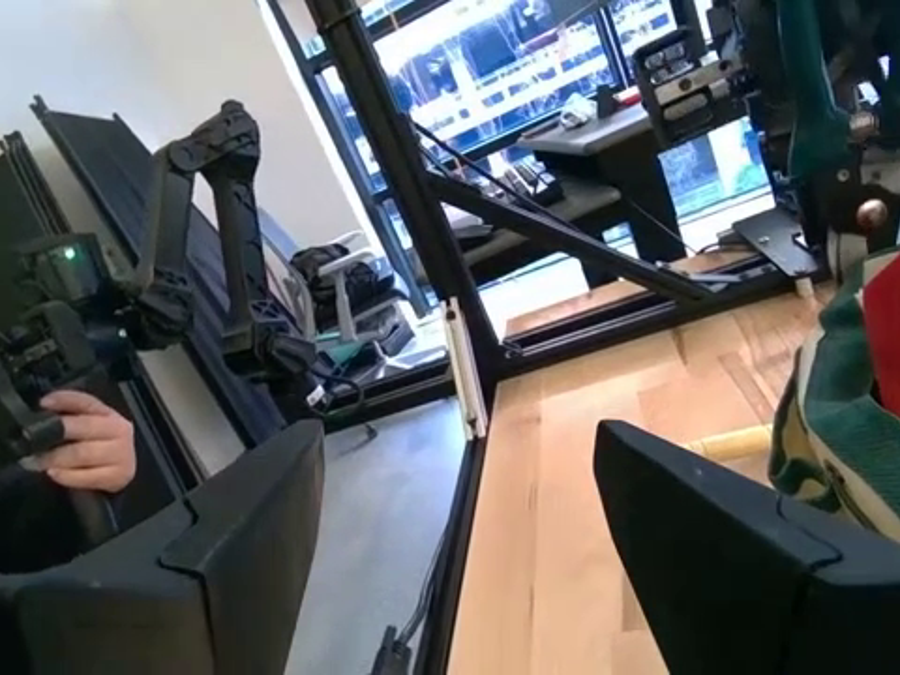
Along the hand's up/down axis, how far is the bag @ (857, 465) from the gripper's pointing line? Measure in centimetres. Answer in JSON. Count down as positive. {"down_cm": 4.5}
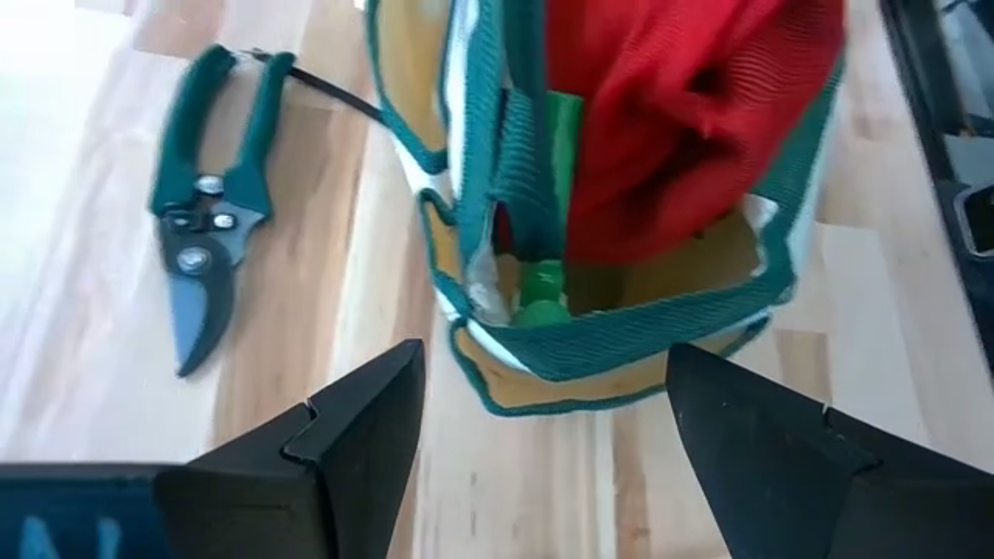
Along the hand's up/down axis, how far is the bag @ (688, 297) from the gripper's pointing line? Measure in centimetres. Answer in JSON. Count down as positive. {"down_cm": -1.4}
